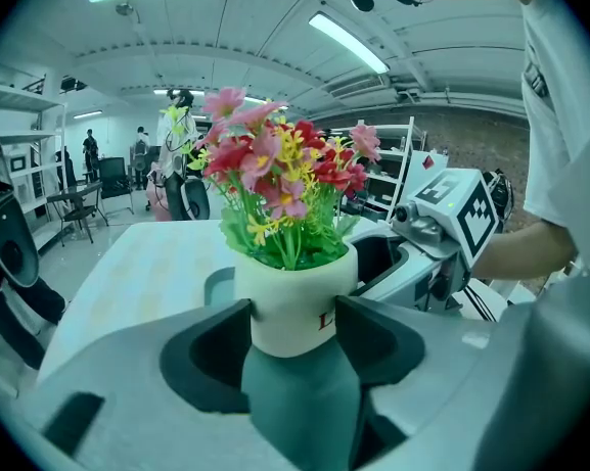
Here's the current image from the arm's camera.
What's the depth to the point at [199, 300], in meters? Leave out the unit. 0.16
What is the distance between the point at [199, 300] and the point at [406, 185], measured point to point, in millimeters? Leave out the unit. 2578
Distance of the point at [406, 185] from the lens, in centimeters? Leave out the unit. 190
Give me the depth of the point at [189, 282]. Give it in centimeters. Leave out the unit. 18
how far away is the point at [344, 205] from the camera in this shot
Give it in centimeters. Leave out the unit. 266
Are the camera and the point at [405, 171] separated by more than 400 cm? No
